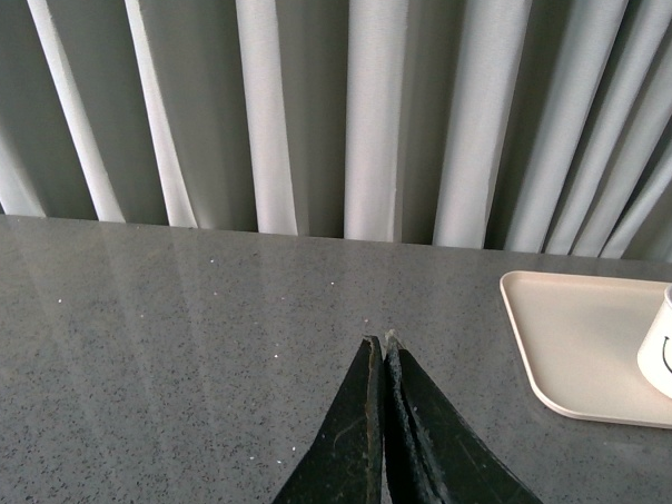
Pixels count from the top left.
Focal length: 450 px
<question>How far back from the lens is the point at (x=436, y=197)? [inches]</question>
<answer>25.0 in</answer>
<question>Depth of the point at (x=114, y=444) from the viewer? [inches]</question>
<answer>13.9 in</answer>
<question>how far apart the point at (x=452, y=313) and the point at (x=602, y=456)
[inches]</question>
<answer>7.9 in</answer>
<question>Who is nearer to the camera, the point at (x=128, y=354) or the point at (x=452, y=313)?</question>
<answer>The point at (x=128, y=354)</answer>
<question>The point at (x=374, y=67) is it farther from camera than the point at (x=602, y=456)? True or false?</question>
<answer>True</answer>
<question>What's the camera's distance to the point at (x=81, y=475)? [inches]</question>
<answer>13.0 in</answer>
<question>distance the point at (x=374, y=67) and the point at (x=114, y=444)
[inches]</question>
<answer>17.8 in</answer>
